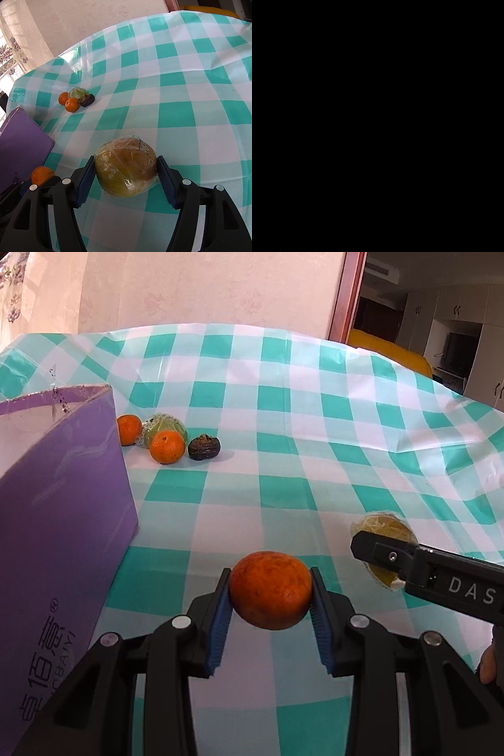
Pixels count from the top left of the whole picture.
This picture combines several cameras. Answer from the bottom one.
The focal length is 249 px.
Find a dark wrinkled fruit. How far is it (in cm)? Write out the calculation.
Pixel: (203, 447)
Opposite edges: (187, 450), (220, 443)
Size in pixels = √((220 - 187)² + (450 - 443)²) = 34 px
True size ≈ 4.0 cm
Distance = focal length × true size / size in pixels = 249 × 4.0 / 34 = 29.3 cm
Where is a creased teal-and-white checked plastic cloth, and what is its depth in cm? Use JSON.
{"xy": [313, 418], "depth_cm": 39.7}
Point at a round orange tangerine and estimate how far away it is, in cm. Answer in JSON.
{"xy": [271, 590], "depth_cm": 9.7}
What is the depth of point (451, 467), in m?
0.36
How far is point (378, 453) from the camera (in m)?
0.39
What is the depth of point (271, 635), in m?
0.15
